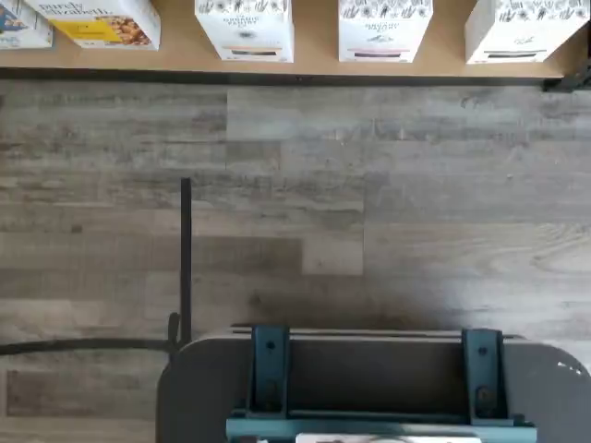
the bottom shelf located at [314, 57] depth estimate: 91.4 centimetres.
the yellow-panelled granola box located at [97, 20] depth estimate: 81.2 centimetres.
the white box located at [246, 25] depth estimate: 77.5 centimetres.
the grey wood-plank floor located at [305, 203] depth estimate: 97.7 centimetres.
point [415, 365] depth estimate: 63.4 centimetres.
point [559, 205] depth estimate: 94.9 centimetres.
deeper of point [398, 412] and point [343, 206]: Point [343, 206].
